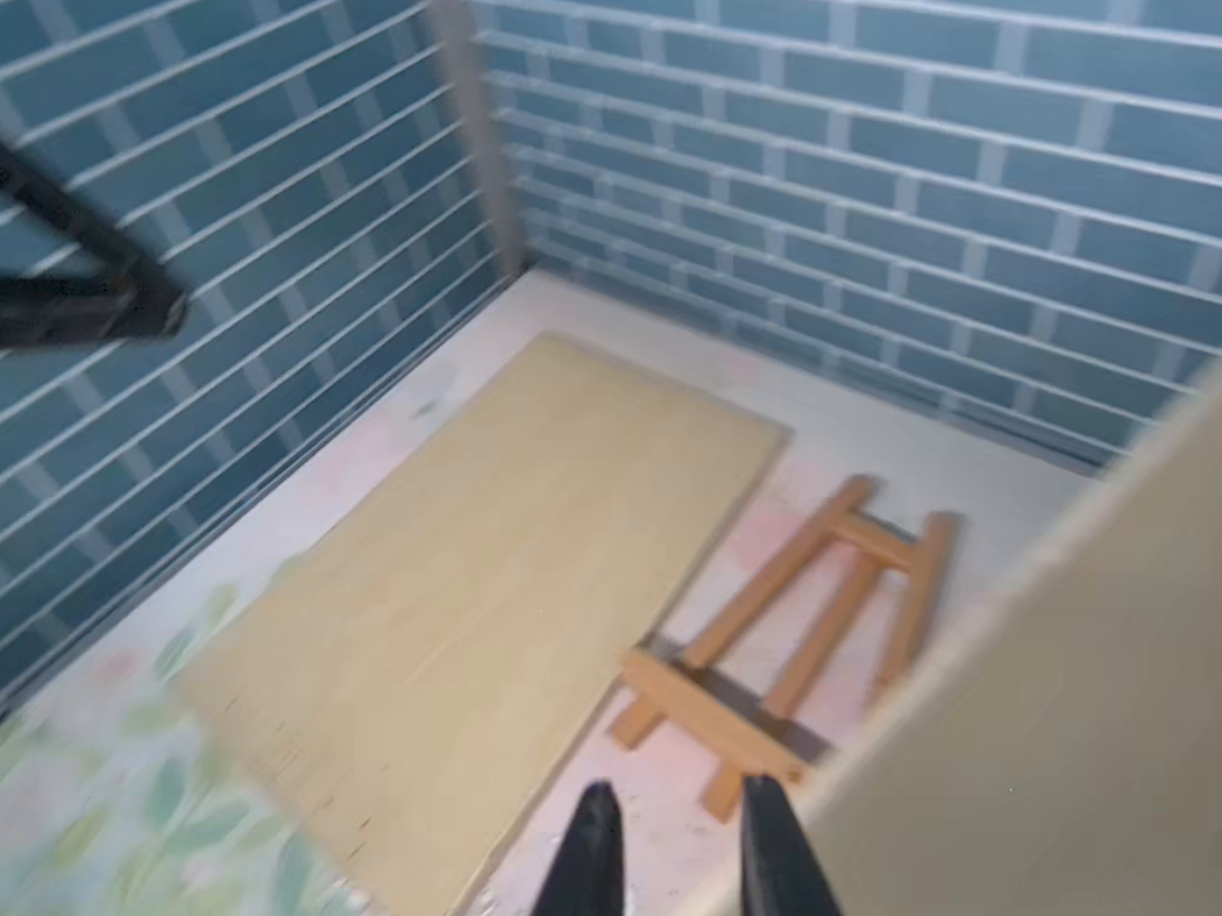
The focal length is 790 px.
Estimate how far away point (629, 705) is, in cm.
57.9
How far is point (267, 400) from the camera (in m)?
0.790
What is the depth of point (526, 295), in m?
0.963
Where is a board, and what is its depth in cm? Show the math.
Location: (405, 684)
Opposite edges: (299, 821), (626, 365)
Size in the image = sqrt((626 - 299)**2 + (821 - 365)**2) = 561 px
True size ~ 46.4 cm
Depth = focal length * true size / size in the image = 790 * 46.4 / 561 = 65.3 cm
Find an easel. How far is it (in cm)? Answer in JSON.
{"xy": [668, 695], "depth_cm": 56.3}
